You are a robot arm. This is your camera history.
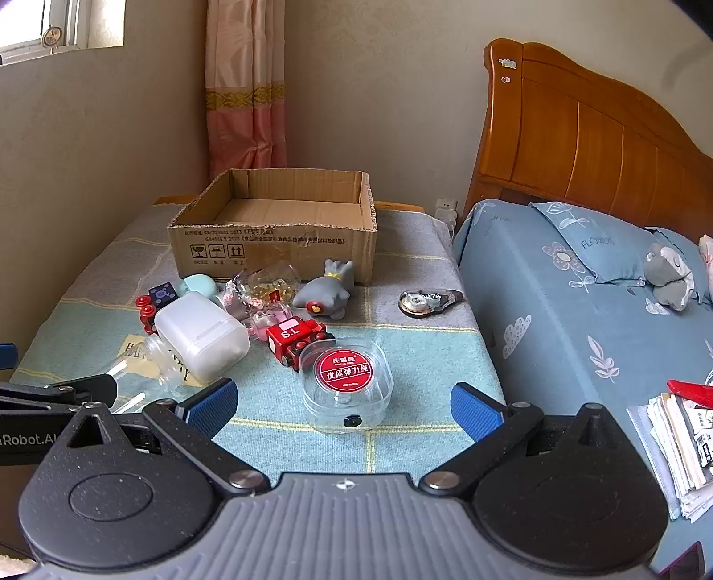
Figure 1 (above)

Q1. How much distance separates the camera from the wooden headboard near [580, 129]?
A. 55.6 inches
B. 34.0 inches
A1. B

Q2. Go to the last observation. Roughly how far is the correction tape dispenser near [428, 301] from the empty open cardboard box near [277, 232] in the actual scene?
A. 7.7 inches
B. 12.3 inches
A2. A

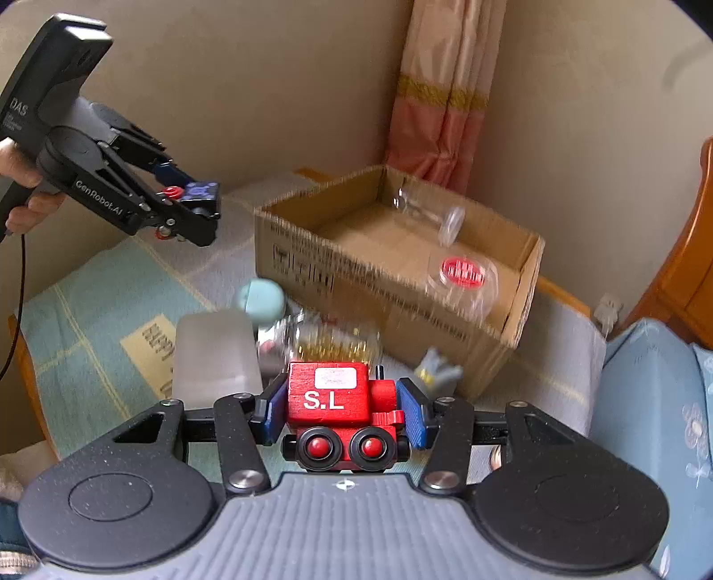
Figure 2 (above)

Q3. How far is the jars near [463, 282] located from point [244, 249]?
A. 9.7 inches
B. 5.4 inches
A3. A

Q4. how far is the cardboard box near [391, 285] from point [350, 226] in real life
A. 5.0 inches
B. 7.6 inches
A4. B

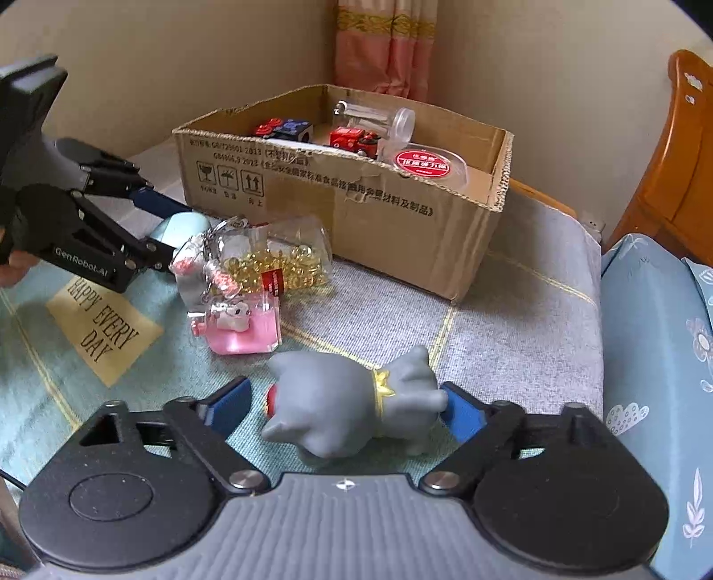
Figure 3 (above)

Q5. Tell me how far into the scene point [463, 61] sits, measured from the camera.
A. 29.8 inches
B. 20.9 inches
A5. A

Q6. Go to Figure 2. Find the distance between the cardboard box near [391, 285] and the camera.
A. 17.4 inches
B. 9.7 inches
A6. B

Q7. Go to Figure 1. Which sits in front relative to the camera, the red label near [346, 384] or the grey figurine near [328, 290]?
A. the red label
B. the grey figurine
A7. A

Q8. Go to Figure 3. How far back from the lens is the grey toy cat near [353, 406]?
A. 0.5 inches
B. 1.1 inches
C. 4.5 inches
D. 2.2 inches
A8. C

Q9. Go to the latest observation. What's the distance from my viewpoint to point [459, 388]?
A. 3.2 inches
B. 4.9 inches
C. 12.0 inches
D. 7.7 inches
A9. B

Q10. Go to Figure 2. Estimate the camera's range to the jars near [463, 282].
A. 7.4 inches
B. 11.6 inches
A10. B

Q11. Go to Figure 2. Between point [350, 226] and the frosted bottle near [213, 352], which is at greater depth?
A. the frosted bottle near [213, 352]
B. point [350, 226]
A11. B

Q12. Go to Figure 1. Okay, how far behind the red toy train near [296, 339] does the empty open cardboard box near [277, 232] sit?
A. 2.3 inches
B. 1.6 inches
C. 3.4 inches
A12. A

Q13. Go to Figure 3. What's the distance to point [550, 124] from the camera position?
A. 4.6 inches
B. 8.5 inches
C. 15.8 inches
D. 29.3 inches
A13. D

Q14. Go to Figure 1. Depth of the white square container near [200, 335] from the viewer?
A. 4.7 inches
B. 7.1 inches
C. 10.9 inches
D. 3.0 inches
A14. C

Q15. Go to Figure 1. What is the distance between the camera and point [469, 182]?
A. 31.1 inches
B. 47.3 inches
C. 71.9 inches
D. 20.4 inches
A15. B

